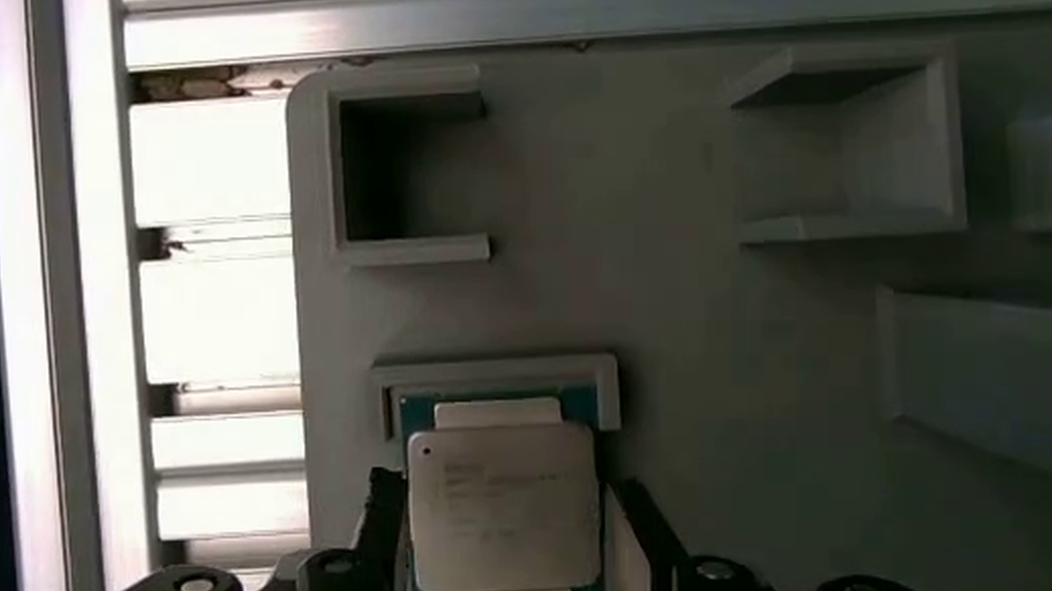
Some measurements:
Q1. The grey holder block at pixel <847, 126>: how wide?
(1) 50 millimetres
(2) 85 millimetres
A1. 1

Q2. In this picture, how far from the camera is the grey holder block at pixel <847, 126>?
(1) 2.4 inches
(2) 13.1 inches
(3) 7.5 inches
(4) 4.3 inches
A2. 3

